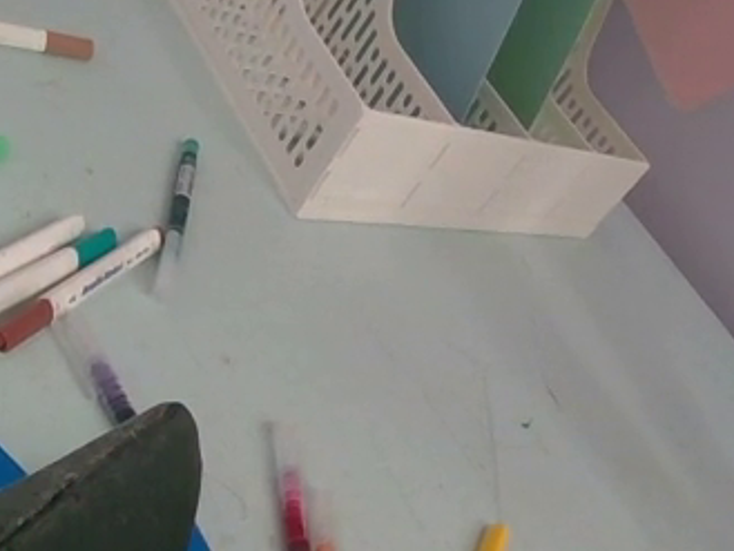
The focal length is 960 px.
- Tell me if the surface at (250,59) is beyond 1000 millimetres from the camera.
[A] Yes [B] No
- B
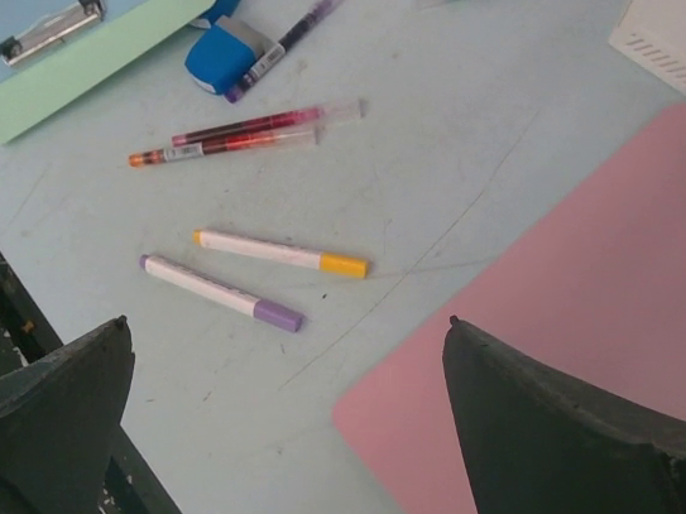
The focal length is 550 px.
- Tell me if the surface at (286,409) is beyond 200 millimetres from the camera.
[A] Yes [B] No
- A
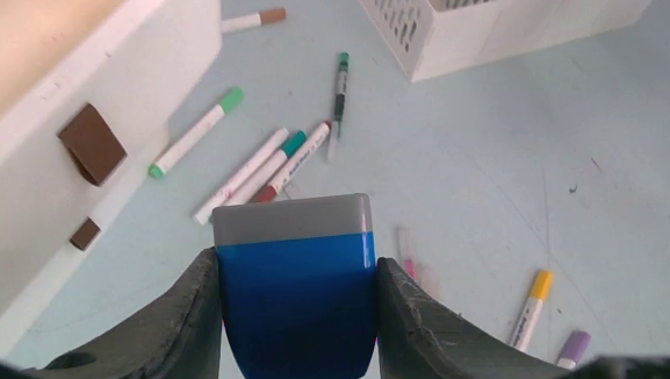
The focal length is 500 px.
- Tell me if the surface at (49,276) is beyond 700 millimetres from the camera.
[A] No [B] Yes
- A
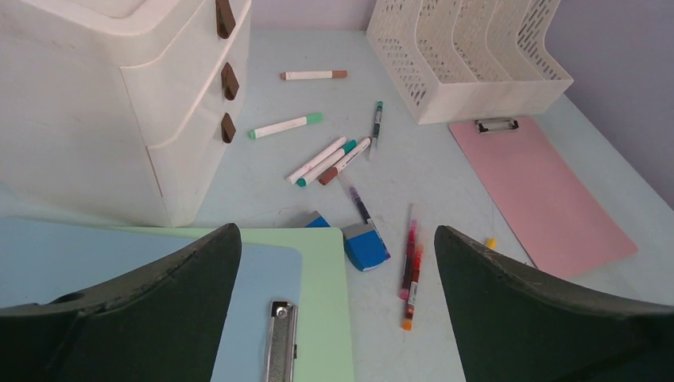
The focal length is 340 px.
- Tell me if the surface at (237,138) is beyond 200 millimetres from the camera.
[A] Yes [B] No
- A
